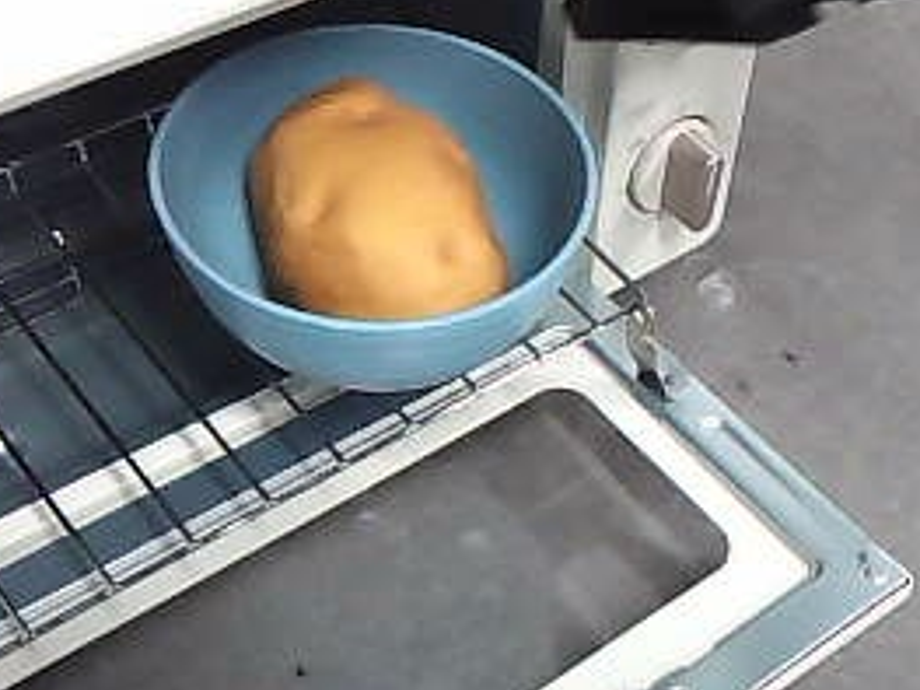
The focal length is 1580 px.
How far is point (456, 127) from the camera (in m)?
0.486
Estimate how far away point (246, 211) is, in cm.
47.2
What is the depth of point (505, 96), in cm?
47.7
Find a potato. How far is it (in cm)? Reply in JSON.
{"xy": [379, 204], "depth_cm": 44.2}
